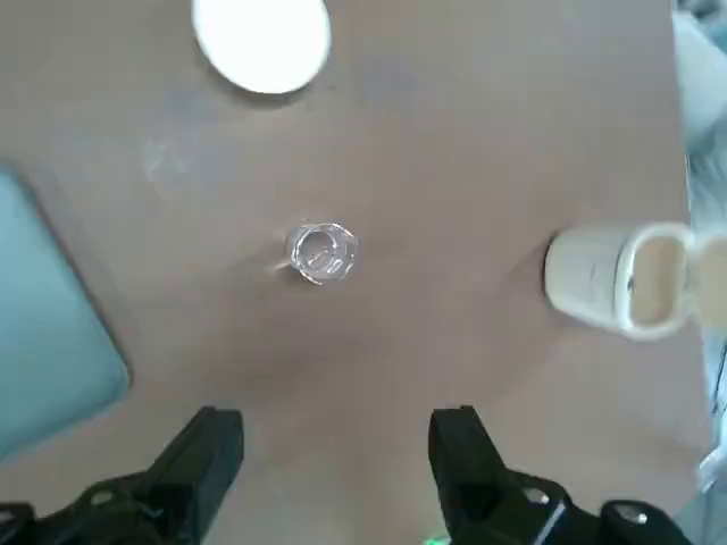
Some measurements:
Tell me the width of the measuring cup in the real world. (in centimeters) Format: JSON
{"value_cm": 7.7}
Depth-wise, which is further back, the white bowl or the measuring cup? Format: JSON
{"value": "measuring cup"}
